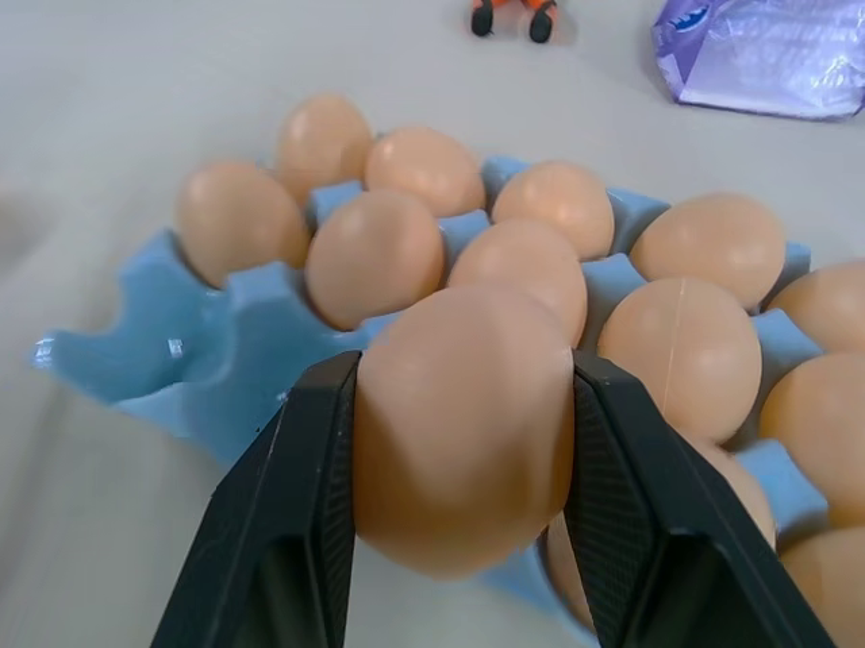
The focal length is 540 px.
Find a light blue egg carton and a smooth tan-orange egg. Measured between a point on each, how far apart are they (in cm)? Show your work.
Light blue egg carton: at (199, 361), depth ≈ 17.2 cm
Smooth tan-orange egg: at (241, 222), depth ≈ 17.3 cm
Gap in the image plane ≈ 4.7 cm
Depth gap = 17.3 - 17.2 = 0.1 cm
Total distance = √(gap in the image plane² + depth gap²) = √(4.7² + 0.1²) = 4.7 cm
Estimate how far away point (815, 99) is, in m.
0.311
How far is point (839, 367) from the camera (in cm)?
13.8
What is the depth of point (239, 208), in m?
0.174
